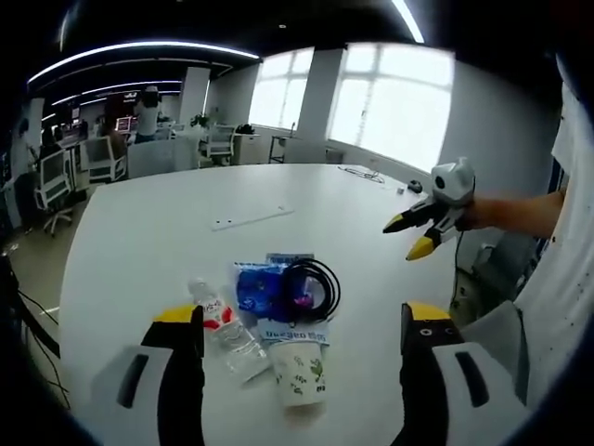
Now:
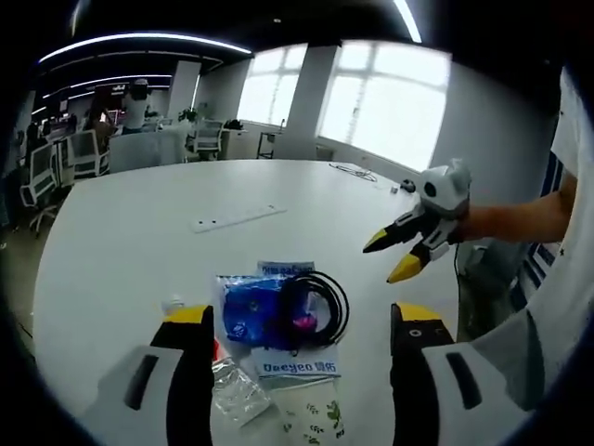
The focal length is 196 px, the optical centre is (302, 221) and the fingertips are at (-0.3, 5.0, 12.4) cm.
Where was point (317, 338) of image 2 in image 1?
[313, 314]
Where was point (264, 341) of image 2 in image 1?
[268, 313]
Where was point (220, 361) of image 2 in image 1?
[232, 323]
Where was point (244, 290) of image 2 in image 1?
[254, 272]
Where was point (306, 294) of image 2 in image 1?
[304, 278]
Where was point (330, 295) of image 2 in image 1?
[325, 280]
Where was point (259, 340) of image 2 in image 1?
[264, 312]
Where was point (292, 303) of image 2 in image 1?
[293, 285]
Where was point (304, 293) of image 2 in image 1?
[303, 277]
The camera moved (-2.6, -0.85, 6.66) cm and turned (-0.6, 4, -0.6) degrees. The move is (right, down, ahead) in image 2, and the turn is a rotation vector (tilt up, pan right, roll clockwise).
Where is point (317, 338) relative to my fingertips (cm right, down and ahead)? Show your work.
In image 1: (313, 314)
Lens distortion: too large to triangulate
Depth ≈ 22.4 cm
Right of the camera ≈ 2.0 cm
Down from the camera ≈ 15.5 cm
Offset = (right, down, depth) − fingertips = (2.0, 15.5, 22.4) − (-0.3, 5.0, 12.4) = (2.3, 10.5, 10.0) cm
Between the fingers? no
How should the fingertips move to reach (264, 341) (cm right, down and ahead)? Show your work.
In image 1: (268, 313)
Lens distortion: too large to triangulate
Depth ≈ 20.1 cm
Right of the camera ≈ -4.5 cm
Down from the camera ≈ 14.5 cm
Offset = (right, down, depth) − fingertips = (-4.5, 14.5, 20.1) − (-0.3, 5.0, 12.4) = (-4.2, 9.5, 7.7) cm
Between the fingers? no
